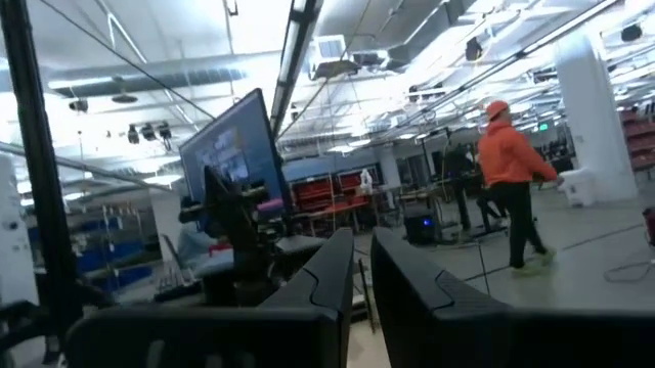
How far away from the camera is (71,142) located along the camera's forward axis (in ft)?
13.976

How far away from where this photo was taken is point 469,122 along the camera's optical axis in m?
5.590

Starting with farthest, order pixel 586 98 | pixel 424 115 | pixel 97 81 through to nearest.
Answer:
pixel 424 115, pixel 586 98, pixel 97 81

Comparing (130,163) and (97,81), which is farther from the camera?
(130,163)

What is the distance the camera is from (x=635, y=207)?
4.185m

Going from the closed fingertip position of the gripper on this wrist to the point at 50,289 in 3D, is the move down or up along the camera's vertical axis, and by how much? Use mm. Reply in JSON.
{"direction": "down", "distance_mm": 180}

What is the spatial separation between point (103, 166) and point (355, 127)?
11.939 feet

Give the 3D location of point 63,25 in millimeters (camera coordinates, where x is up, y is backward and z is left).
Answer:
(1524, -3088, 2531)

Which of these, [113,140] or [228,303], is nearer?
[228,303]

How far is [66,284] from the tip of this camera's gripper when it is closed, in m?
0.770

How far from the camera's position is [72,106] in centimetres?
405.2

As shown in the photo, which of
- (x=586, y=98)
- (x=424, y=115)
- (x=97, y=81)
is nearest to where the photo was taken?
(x=97, y=81)

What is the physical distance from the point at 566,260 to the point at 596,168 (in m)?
2.147

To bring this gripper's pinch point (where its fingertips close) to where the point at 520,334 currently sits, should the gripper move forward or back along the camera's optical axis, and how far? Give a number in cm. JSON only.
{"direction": "back", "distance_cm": 7.4}

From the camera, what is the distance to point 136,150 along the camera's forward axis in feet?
15.319

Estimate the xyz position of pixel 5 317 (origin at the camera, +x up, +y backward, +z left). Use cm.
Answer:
(-29.9, -75.1, 74.6)

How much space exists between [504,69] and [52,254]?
232.66 inches

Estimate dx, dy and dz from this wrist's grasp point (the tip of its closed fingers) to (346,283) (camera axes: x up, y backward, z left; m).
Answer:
(-0.002, 0.038, 0.008)

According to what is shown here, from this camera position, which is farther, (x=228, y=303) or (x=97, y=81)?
(x=97, y=81)

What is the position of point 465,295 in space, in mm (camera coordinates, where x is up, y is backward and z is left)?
(-21, -63, -25)

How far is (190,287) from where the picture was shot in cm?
117.8

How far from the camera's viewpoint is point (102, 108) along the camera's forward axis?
4251 mm

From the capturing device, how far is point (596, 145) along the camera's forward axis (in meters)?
4.379

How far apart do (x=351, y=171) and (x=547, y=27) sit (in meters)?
3.330

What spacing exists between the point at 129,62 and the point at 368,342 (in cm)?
421.4

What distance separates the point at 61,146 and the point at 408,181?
192.72 inches

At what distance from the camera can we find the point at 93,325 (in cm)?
3.4
